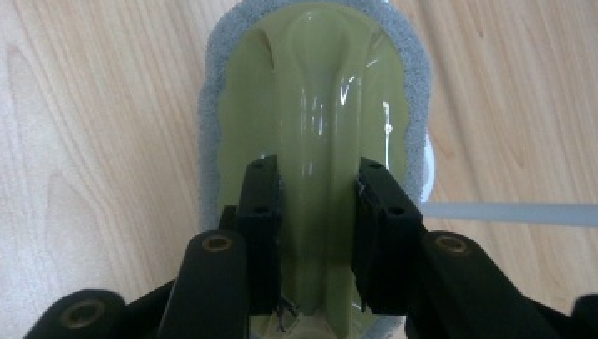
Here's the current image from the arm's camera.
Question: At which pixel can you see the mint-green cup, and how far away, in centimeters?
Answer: There isn't a mint-green cup in this view.

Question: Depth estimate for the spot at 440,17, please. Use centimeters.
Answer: Its depth is about 25.4cm.

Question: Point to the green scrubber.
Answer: 316,149

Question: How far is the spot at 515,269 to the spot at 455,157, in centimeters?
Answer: Approximately 9.4cm.

